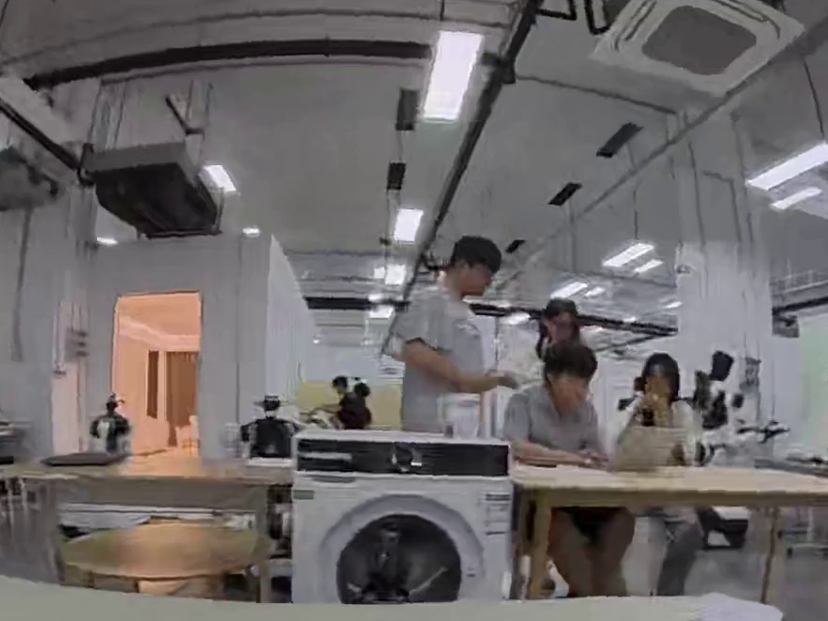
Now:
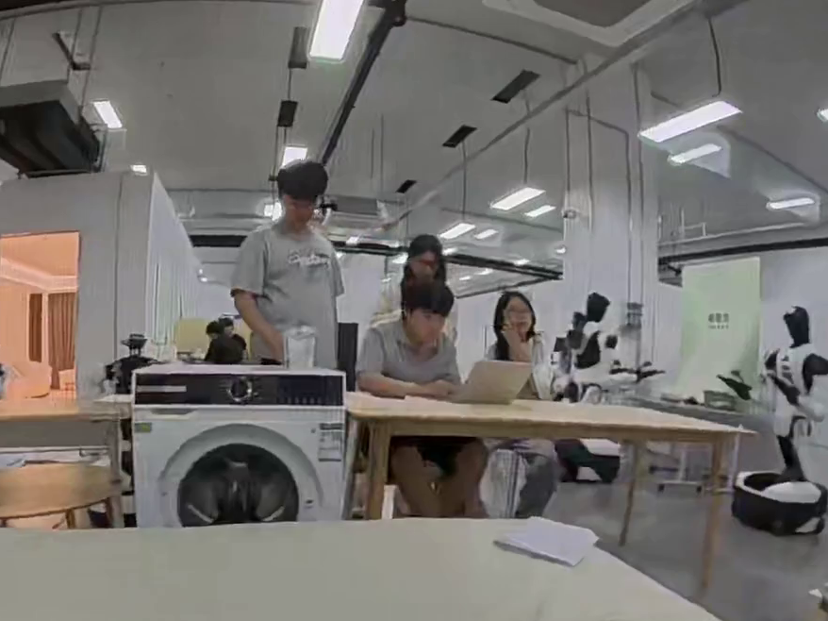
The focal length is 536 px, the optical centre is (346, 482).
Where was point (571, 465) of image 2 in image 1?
[704, 531]
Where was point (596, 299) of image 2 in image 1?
[721, 358]
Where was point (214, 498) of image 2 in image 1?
[365, 567]
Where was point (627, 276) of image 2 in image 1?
[742, 330]
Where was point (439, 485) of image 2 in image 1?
[589, 555]
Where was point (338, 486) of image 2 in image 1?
[502, 559]
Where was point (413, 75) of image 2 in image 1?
[519, 134]
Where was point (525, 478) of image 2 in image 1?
[668, 547]
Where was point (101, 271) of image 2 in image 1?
[222, 331]
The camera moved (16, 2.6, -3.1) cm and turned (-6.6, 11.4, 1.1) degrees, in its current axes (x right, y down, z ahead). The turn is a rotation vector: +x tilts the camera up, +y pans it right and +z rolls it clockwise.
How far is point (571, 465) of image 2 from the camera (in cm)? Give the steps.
In image 1: (704, 531)
Lens distortion: too large to triangulate
Depth ≈ 405.1 cm
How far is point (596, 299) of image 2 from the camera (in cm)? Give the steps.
In image 1: (721, 358)
Lens distortion: too large to triangulate
Depth ≈ 391.9 cm
